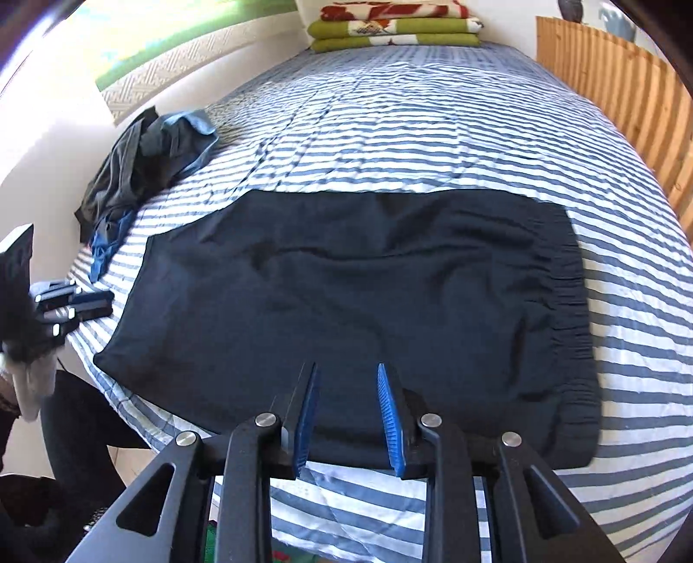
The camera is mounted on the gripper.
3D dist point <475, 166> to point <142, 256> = 481 mm
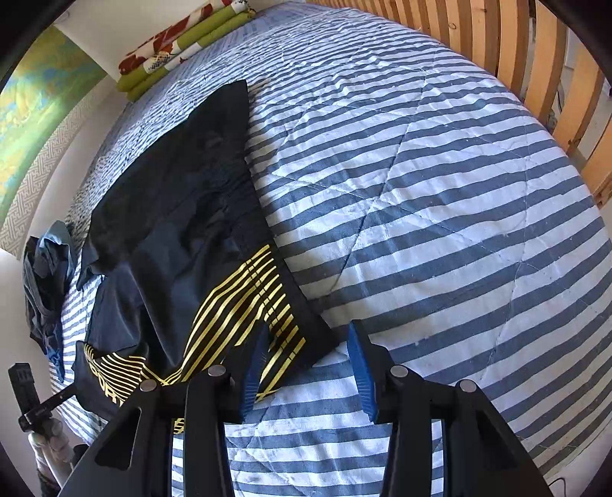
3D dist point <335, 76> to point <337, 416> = 325 mm
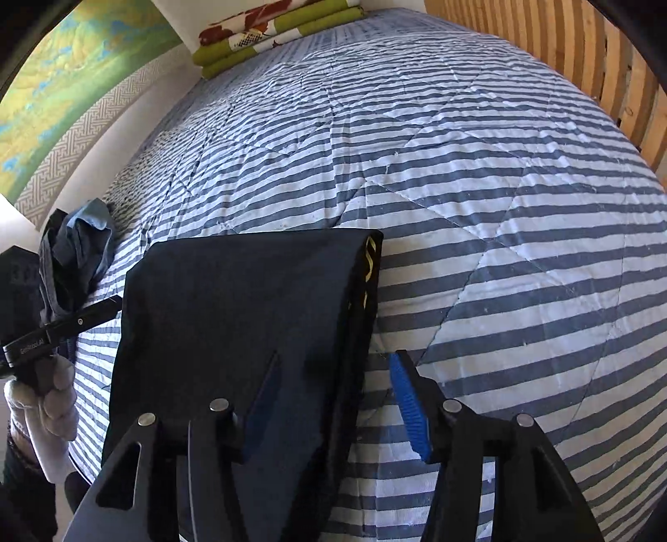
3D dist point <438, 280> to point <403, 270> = 22 mm
